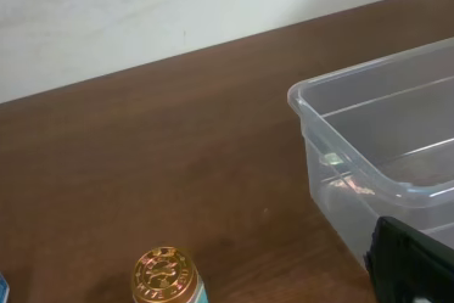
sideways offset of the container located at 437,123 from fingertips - right 21.9 centimeters
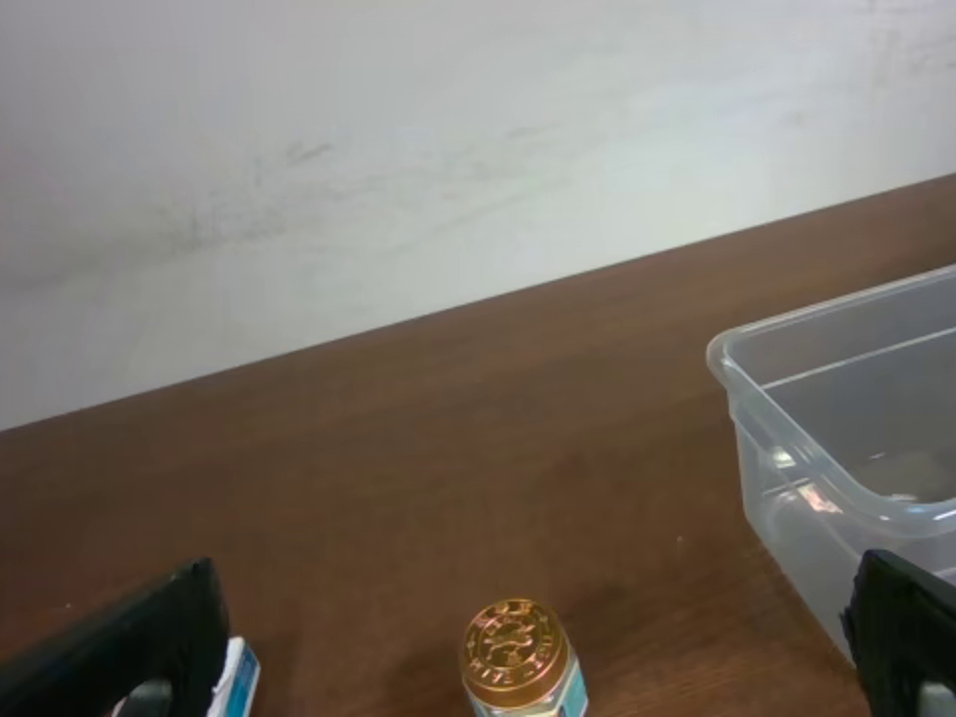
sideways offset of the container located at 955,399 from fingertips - right 21.6 centimeters
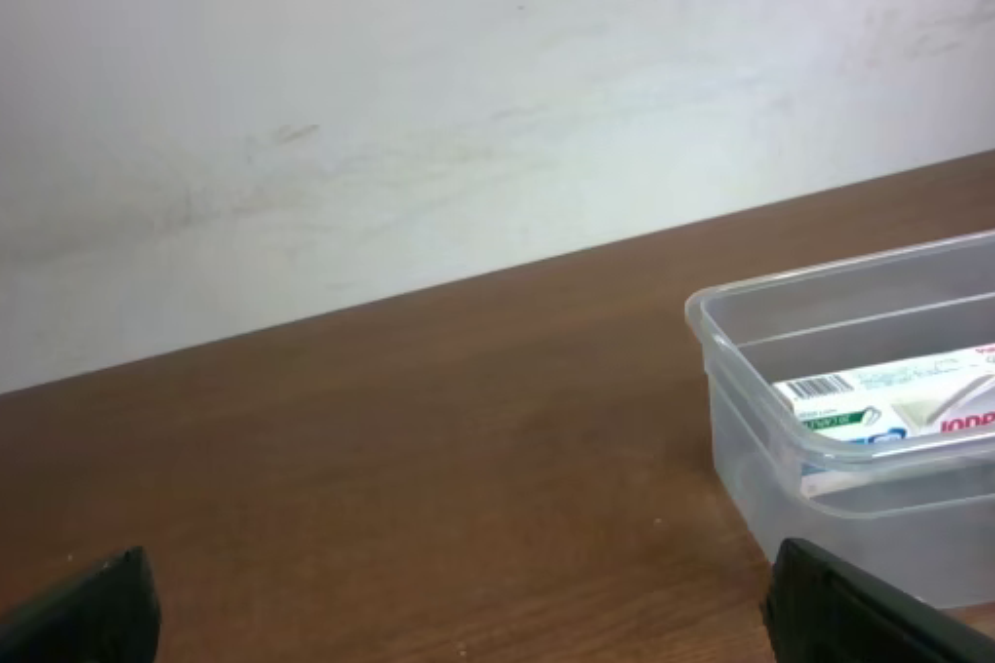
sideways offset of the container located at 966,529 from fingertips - right 17.6 centimeters
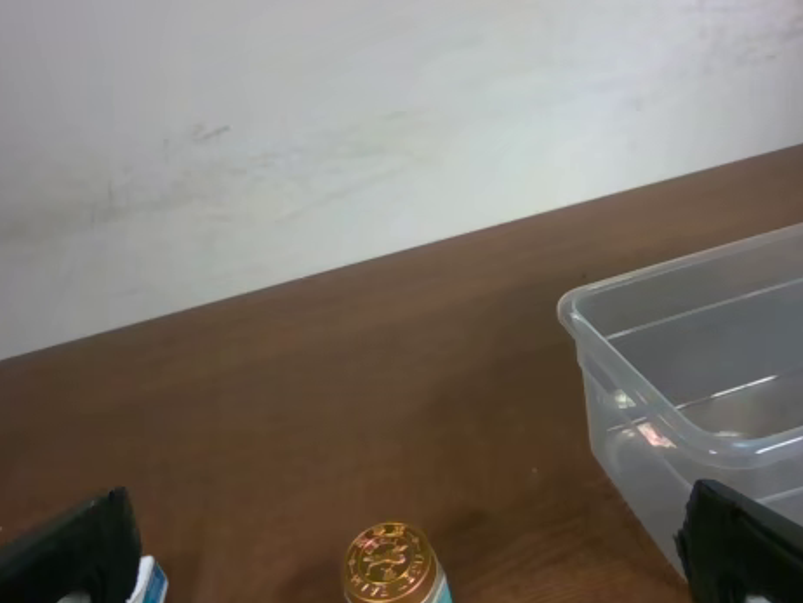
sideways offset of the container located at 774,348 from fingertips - right 21.6 centimeters
